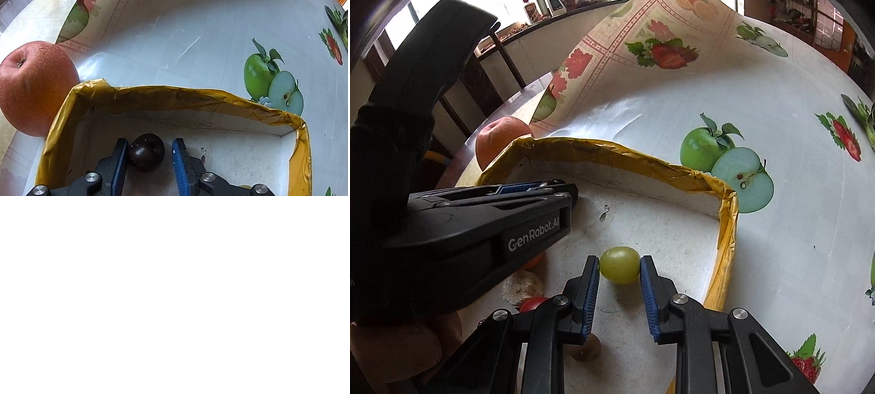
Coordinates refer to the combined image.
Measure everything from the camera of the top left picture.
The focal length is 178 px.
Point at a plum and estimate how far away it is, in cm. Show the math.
Location: (145, 152)
Opposite edges: (129, 148), (164, 157)
Size in the image = √((164 − 129)² + (157 − 148)²) = 36 px
Real size ≈ 2.3 cm
Distance = focal length × real size ÷ size in the image = 178 × 2.3 ÷ 36 = 11.4 cm
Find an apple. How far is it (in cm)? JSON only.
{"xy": [36, 86], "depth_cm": 9.1}
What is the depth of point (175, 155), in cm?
10.9
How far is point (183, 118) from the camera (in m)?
0.128
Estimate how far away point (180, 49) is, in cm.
15.9
